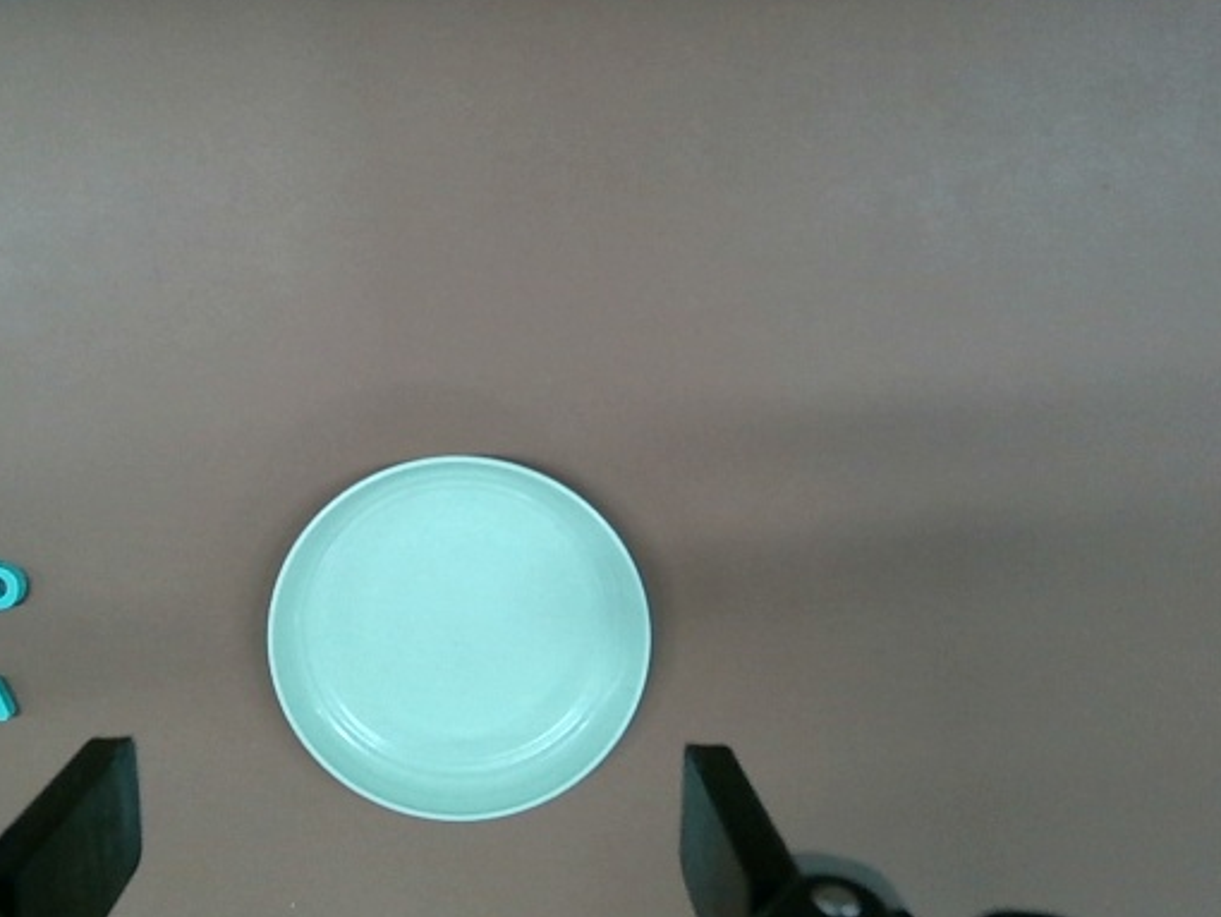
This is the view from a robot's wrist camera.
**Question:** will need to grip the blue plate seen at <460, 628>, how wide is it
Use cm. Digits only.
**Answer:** 19.8

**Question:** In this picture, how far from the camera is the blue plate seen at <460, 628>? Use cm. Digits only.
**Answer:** 50.1

